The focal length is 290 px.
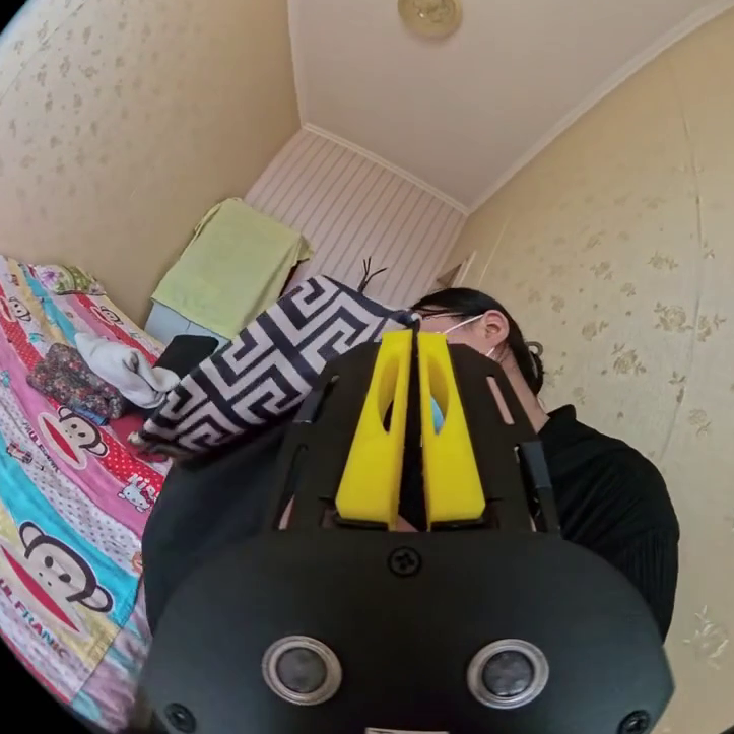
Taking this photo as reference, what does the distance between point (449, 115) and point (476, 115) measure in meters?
0.209

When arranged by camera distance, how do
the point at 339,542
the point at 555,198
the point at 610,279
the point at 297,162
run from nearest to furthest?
the point at 339,542
the point at 610,279
the point at 555,198
the point at 297,162

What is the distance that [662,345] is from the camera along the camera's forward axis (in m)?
0.400

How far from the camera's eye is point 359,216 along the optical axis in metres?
2.387

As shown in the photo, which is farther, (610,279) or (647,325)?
(610,279)

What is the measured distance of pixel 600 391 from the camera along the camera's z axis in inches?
22.05

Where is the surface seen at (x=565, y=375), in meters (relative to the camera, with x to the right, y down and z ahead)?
(0.577, 0.035, 0.709)

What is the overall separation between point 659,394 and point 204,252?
8.535 feet

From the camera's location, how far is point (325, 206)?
2340 mm

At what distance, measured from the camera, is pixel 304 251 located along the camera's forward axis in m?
2.256

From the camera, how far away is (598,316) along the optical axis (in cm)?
63.5

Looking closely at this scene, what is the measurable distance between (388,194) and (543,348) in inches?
88.42

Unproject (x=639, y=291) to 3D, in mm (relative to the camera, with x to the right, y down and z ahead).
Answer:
(685, -179, 496)

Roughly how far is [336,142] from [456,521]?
314.9cm

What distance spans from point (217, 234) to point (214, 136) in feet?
2.454

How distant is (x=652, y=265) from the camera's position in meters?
0.459

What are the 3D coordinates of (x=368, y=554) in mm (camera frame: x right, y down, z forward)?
(-1, 38, 52)

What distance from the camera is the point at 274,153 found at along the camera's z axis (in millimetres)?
2124

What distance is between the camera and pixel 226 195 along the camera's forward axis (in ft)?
6.460

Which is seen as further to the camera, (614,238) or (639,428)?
(614,238)

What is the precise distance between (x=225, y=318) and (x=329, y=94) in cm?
195.3

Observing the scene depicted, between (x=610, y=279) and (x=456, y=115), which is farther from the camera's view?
(x=456, y=115)

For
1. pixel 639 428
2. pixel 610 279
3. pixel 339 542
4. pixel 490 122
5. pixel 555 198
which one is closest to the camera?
pixel 339 542
